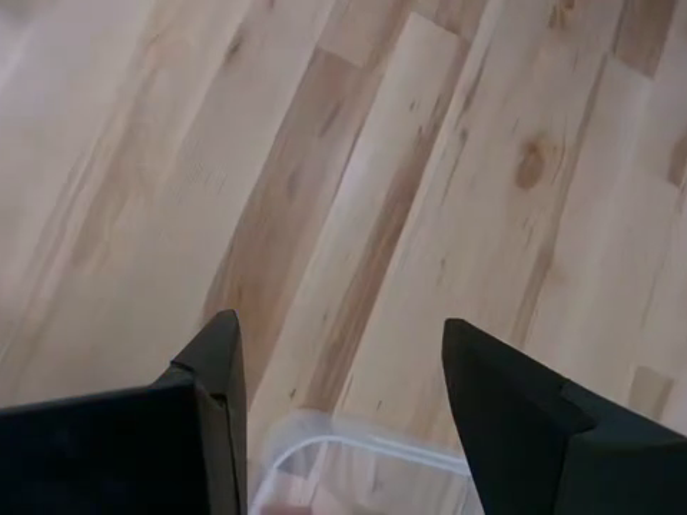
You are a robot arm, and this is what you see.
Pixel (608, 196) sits 12.0 inches from the camera.
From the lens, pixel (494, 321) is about 11.0 inches away.
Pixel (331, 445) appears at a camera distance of 9.9 inches.
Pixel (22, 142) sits 9.1 inches from the camera.
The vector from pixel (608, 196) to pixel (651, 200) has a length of 1.4 inches.
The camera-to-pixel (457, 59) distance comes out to 11.3 inches.
